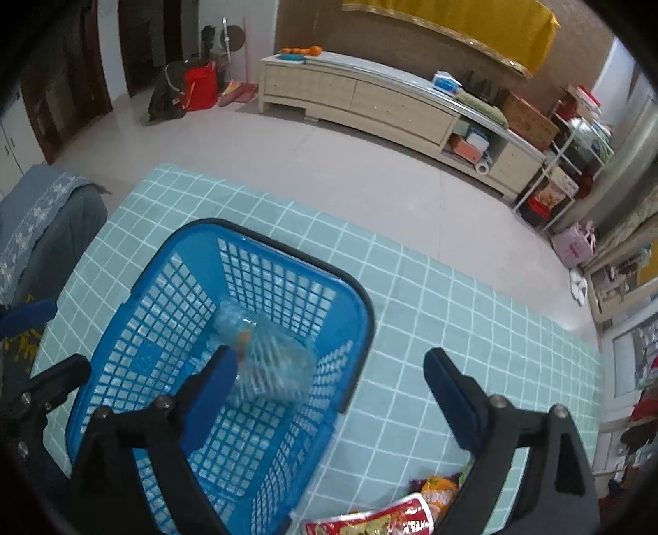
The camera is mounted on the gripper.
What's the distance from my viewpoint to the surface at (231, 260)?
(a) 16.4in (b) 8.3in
(b) 8.3in
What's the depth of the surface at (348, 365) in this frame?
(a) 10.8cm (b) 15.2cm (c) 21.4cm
(b) 15.2cm
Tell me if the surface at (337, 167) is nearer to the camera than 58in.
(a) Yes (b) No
(a) Yes
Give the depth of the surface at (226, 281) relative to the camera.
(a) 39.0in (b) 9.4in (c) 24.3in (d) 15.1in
(b) 9.4in
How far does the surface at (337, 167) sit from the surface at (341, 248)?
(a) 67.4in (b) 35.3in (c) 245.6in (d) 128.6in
(b) 35.3in
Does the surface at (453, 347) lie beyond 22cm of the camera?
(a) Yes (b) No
(a) Yes
